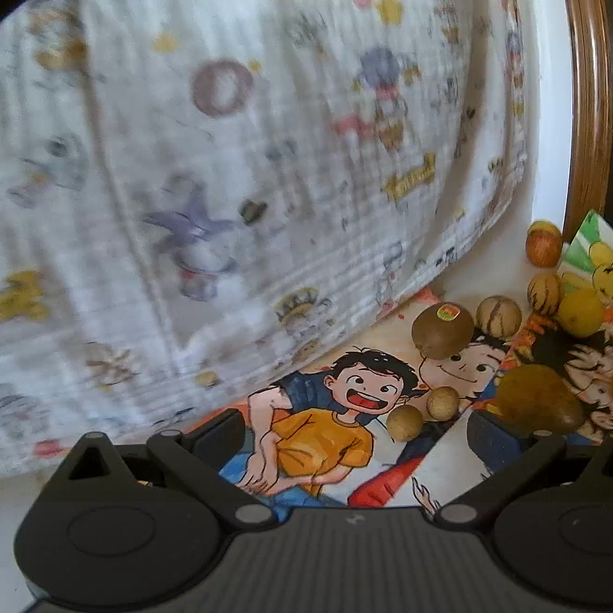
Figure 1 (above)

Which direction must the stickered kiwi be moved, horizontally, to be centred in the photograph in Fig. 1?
left

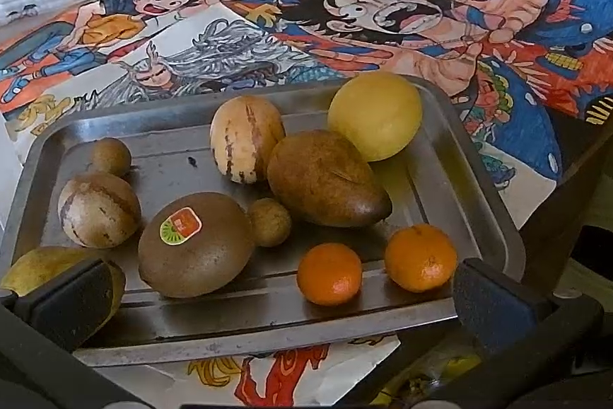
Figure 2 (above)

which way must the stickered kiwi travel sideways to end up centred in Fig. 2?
right

